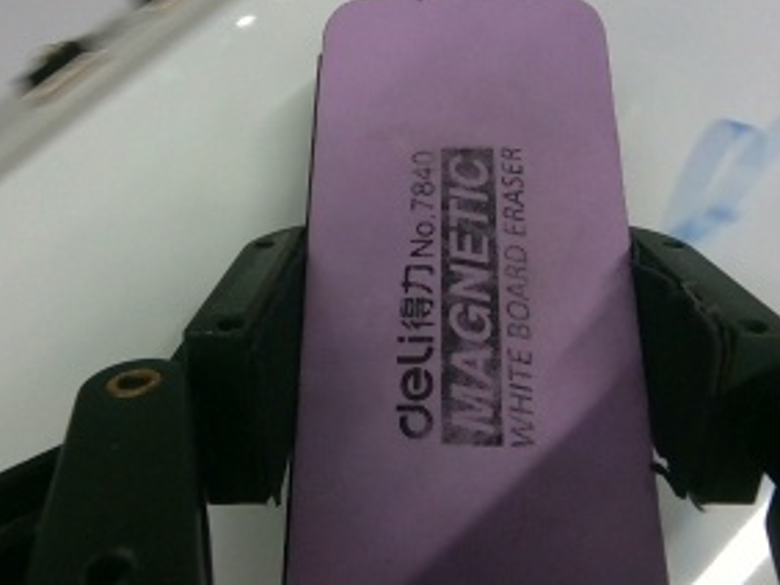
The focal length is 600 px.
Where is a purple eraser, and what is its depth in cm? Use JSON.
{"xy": [472, 476], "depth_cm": 7.6}
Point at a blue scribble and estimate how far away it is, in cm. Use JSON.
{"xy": [740, 150], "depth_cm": 12.7}
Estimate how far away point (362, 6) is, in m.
0.099
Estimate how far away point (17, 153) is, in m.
0.139
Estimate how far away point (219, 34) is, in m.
0.146
